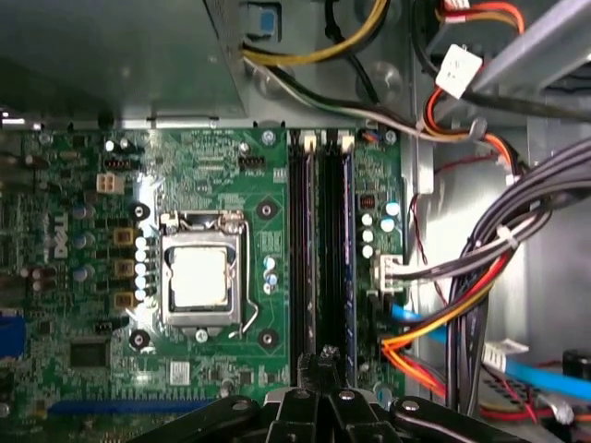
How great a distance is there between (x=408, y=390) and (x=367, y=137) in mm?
149

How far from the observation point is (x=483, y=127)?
7.34 inches

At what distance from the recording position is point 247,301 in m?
0.21

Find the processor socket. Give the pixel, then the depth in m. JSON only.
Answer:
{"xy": [199, 278], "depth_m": 0.209}

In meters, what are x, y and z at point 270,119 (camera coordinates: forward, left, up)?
(0.228, 0.015, 0.067)

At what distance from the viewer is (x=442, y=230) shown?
0.762ft

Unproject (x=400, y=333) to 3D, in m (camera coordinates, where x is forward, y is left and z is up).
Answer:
(0.180, -0.052, -0.053)

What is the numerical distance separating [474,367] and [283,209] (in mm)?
125

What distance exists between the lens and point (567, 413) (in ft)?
0.51

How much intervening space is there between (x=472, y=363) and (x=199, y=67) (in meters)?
0.18

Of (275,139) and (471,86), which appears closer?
(471,86)

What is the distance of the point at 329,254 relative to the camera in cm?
21.0

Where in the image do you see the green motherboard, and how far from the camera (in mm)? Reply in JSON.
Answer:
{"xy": [212, 167], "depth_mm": 217}

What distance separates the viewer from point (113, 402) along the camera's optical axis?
0.21m

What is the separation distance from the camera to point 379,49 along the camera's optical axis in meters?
0.23

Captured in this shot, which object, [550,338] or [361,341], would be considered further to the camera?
[550,338]

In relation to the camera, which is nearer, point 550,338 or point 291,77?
point 291,77

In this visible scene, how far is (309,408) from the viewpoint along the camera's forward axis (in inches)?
3.84

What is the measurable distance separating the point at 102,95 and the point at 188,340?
0.14 m
